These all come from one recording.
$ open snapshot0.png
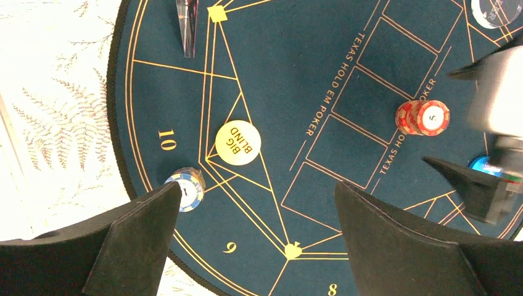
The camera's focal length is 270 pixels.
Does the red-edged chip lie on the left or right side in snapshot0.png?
Right
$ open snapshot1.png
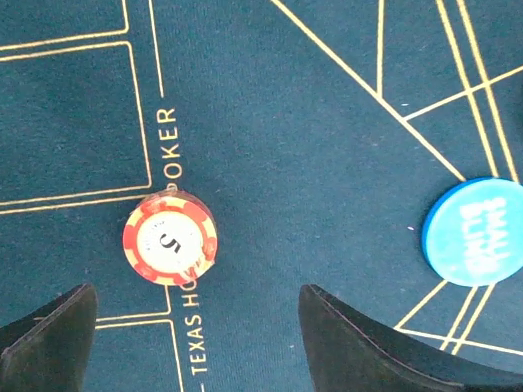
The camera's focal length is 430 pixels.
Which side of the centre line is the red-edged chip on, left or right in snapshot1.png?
Left
